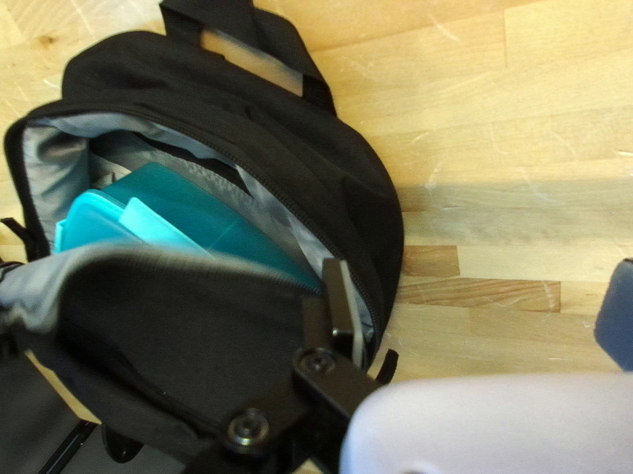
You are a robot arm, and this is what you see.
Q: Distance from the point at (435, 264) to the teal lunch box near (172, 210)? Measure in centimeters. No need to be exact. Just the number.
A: 18
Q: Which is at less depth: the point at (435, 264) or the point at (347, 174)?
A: point at (347, 174)
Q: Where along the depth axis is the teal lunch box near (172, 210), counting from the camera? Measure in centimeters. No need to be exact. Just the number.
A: 29
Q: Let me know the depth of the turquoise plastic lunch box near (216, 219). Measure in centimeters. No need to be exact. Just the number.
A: 30
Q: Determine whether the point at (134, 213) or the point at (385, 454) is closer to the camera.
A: point at (385, 454)
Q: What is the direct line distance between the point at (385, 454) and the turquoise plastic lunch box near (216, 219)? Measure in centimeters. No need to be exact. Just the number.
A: 25
